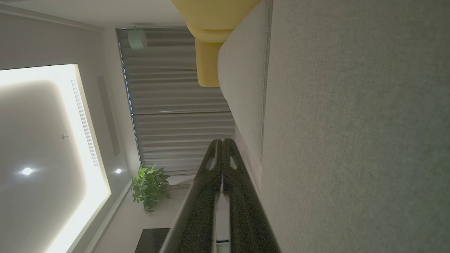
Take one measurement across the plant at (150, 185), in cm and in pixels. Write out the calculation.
Physical size ≈ 76.0 cm
Endpoints: (149, 168), (152, 211)
Size in pixels = √((152 - 149)² + (211 - 168)²) = 43 px
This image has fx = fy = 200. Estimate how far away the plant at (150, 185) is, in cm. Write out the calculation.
Depth = focal length × physical size / size in pixels = 200 × 76.0 / 43 = 353.5 cm
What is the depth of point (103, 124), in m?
3.32
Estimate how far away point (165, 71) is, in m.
3.64
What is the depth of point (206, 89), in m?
3.80
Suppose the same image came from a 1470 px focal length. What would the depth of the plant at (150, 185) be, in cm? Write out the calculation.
Depth = focal length × physical size / size in pixels = 1470 × 76.0 / 43 = 2598.1 cm
